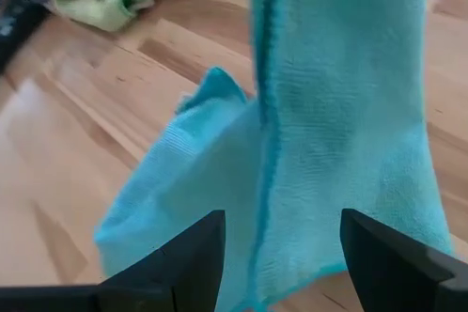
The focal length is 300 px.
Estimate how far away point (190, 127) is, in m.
0.249
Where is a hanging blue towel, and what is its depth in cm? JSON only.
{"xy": [346, 141], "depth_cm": 17.4}
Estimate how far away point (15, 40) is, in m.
0.425
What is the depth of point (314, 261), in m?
0.178
